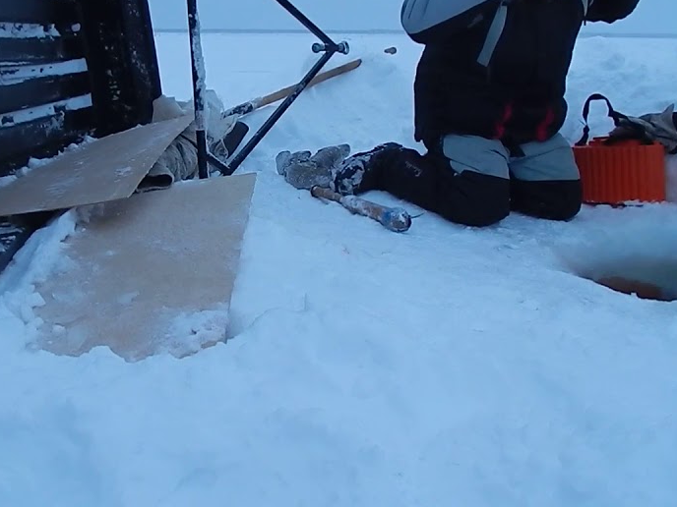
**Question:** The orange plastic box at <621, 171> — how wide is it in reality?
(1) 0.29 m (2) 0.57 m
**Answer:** 1

